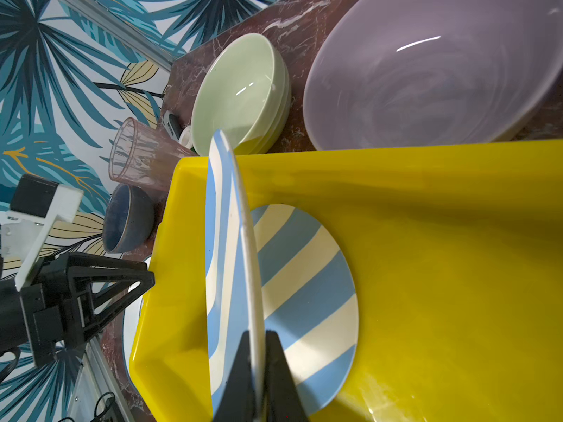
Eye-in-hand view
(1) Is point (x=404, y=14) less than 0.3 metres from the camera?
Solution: yes
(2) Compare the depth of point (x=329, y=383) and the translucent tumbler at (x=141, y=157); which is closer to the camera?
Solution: point (x=329, y=383)
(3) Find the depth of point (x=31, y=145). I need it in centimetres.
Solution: 45.5 centimetres
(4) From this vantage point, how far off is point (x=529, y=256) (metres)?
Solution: 0.169 metres
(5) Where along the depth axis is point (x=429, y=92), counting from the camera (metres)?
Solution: 0.216 metres
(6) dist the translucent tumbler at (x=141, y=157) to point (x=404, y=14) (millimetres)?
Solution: 304 millimetres
